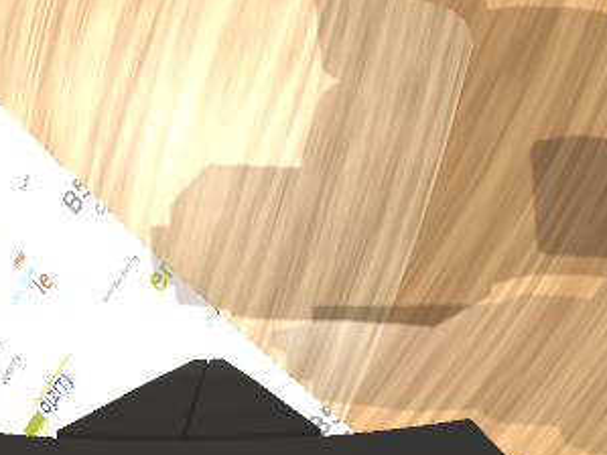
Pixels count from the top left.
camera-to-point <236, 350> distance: 19.0 centimetres
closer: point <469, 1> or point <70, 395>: Point <469, 1>
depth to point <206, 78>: 17.5 centimetres
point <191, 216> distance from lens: 18.4 centimetres
